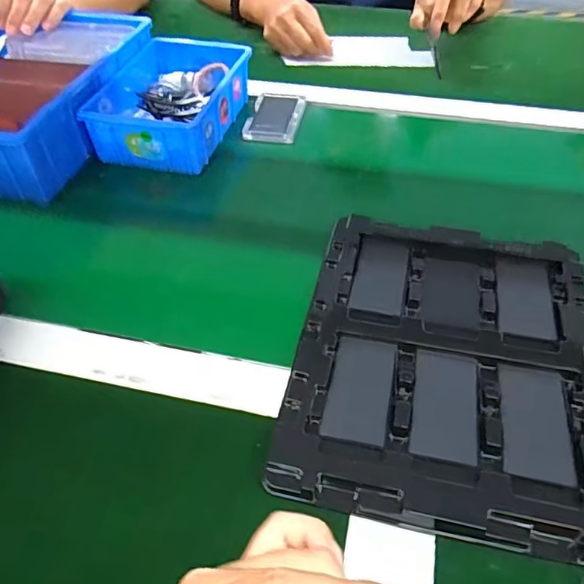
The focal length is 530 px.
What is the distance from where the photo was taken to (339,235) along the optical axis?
489mm

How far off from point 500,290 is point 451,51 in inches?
18.39

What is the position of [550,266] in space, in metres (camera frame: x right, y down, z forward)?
(0.222, -0.022, 0.458)

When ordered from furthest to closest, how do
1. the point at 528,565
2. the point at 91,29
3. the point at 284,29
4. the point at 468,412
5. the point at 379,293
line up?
the point at 284,29 > the point at 91,29 > the point at 379,293 > the point at 468,412 > the point at 528,565

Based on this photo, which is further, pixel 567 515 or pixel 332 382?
pixel 332 382

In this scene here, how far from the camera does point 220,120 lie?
1.982 feet

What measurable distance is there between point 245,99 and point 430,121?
24.9 cm

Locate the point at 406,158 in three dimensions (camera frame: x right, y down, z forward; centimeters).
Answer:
(15.8, -18.5, 73.4)

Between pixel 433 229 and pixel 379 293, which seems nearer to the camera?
pixel 379 293

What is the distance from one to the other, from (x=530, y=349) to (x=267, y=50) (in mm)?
589

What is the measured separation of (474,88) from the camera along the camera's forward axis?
2.339 ft

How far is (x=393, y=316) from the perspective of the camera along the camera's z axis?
1.397 feet

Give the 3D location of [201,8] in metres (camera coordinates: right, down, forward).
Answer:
(-0.154, -0.482, 0.904)

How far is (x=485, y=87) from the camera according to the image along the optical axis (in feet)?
2.350

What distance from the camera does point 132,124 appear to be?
0.543 meters

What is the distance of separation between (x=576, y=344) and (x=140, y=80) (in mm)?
585

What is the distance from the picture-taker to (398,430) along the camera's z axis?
35.1 cm

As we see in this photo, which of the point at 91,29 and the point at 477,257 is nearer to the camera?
the point at 477,257

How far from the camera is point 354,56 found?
0.759 m

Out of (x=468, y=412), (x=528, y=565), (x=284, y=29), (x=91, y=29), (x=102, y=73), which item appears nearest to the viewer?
(x=528, y=565)

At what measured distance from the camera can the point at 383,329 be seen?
41.7 centimetres

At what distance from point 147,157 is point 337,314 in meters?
0.288

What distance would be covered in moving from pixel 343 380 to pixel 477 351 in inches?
4.20
